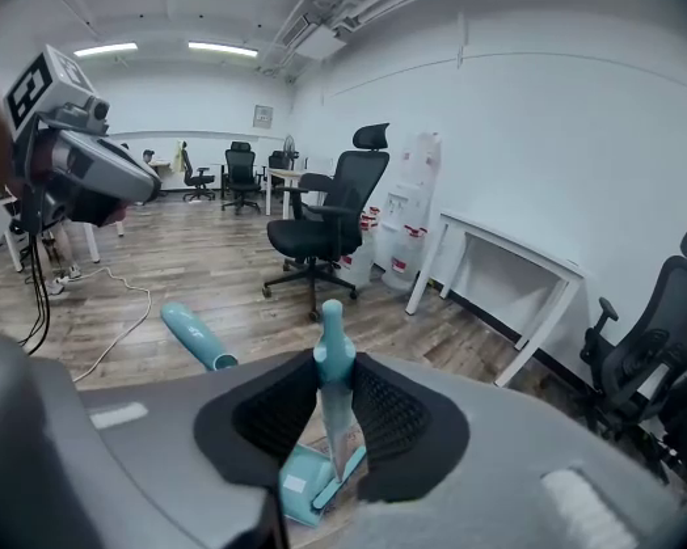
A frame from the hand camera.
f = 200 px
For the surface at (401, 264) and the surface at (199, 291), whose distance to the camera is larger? surface at (401, 264)
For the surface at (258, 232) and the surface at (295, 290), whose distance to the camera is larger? surface at (258, 232)
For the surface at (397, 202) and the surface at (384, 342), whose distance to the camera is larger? surface at (397, 202)
